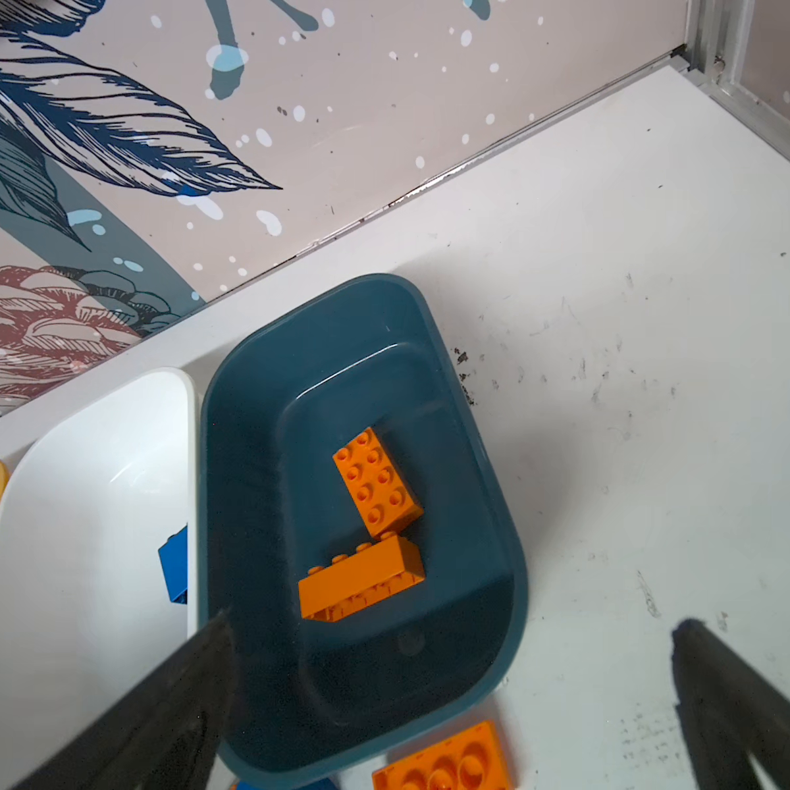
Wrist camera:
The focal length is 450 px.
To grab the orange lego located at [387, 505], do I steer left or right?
Left, that's it.
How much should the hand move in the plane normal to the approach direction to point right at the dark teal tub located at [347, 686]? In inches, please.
The alignment correction needed for the dark teal tub located at [347, 686] in the end effector's frame is 2.2 in to the left and 6.4 in down.
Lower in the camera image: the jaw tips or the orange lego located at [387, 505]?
The jaw tips are lower in the camera image.
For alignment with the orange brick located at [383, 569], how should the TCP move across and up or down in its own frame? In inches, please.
The alignment correction needed for the orange brick located at [383, 569] in the tool frame is 1.4 in to the left and 4.0 in down.
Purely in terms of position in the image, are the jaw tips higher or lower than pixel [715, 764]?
In the image, the jaw tips appear higher than pixel [715, 764].
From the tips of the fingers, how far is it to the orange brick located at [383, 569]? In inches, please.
Close to 6.1 in.
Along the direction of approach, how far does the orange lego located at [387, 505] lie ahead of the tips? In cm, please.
14.8 cm.
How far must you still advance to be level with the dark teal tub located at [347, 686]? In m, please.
0.089 m ahead.
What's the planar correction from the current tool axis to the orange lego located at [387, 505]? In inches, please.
Aligning the claw with the orange lego located at [387, 505] in the gripper's own frame takes 1.5 in to the left and 3.6 in down.
